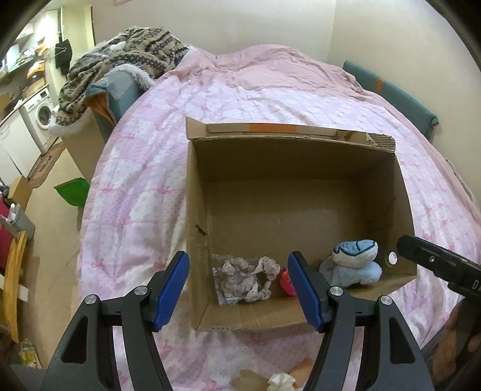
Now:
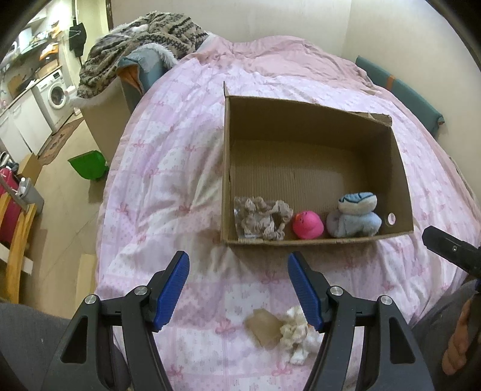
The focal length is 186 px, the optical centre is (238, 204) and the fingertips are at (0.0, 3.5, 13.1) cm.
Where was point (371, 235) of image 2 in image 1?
[369, 286]
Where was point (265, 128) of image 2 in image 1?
[243, 169]
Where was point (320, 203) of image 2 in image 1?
[312, 251]
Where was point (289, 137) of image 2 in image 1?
[272, 174]
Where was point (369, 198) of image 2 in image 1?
[369, 251]
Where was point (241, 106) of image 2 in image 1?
[208, 149]
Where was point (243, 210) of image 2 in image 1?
[221, 273]
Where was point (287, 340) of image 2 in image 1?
out of view
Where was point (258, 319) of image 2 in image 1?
[245, 380]
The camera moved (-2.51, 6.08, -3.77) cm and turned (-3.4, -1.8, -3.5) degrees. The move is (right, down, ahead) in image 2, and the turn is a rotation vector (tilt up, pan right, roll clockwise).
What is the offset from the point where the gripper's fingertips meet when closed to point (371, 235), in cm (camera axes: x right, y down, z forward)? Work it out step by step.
In image 1: (369, 286)
Lens distortion: too large to triangulate
Estimated depth ~ 21.8 cm
Right of the camera ~ 19.4 cm
Down from the camera ~ 4.5 cm
Offset = (right, down, depth) - fingertips = (19.4, 4.5, 21.8) - (0.0, 3.5, 13.1) = (19.4, 1.0, 8.7) cm
Would the fingertips close on that exact spot? no
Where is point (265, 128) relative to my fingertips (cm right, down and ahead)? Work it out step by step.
In image 1: (243, 169)
Lens distortion: too large to triangulate
Estimated depth ~ 28.0 cm
Right of the camera ~ 4.4 cm
Down from the camera ~ -12.2 cm
Offset = (right, down, depth) - fingertips = (4.4, -12.2, 28.0) - (0.0, 3.5, 13.1) = (4.4, -15.7, 14.9) cm
Would the fingertips close on that exact spot? no
